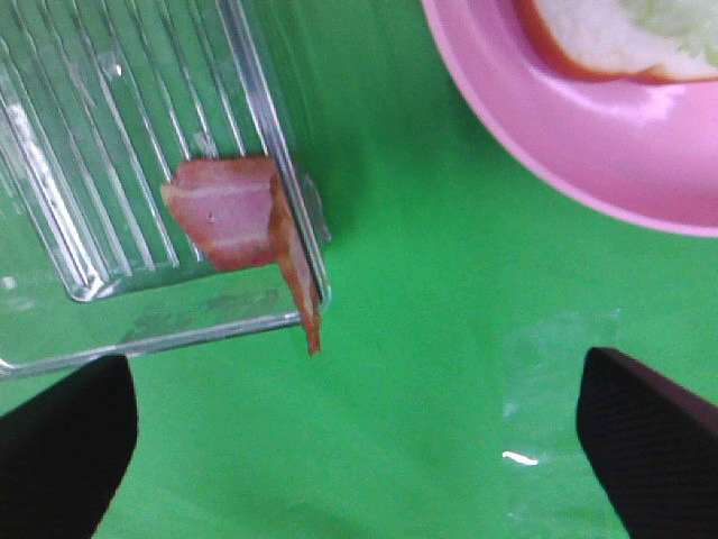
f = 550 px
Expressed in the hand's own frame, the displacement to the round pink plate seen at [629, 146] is 10 centimetres right, 3 centimetres up and 10 centimetres forward.
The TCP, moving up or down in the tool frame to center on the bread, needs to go 7 centimetres up.
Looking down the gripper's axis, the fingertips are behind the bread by 9 centimetres.
